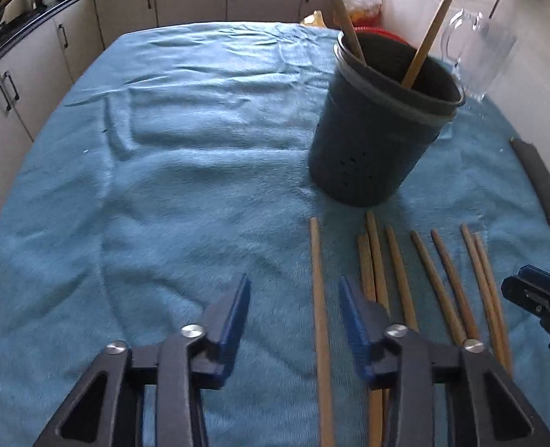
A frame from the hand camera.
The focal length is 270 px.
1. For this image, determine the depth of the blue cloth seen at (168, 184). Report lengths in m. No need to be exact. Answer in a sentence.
Looking through the camera, the blue cloth seen at (168, 184) is about 0.18 metres away.
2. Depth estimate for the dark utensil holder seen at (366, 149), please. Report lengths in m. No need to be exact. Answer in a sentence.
The depth at the dark utensil holder seen at (366, 149) is 0.14 metres.
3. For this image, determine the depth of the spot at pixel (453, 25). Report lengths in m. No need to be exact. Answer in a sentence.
The estimated depth of the spot at pixel (453, 25) from the camera is 0.26 metres.
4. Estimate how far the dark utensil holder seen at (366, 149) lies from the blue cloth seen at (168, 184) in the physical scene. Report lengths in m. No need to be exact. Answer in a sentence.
The 3D distance between the blue cloth seen at (168, 184) and the dark utensil holder seen at (366, 149) comes to 0.14 metres.
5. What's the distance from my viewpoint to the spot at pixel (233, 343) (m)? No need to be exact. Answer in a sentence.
The spot at pixel (233, 343) is at a depth of 0.08 metres.
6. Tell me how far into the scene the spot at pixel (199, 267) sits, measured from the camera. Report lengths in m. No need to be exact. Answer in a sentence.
In camera coordinates, the spot at pixel (199, 267) has a depth of 0.15 metres.
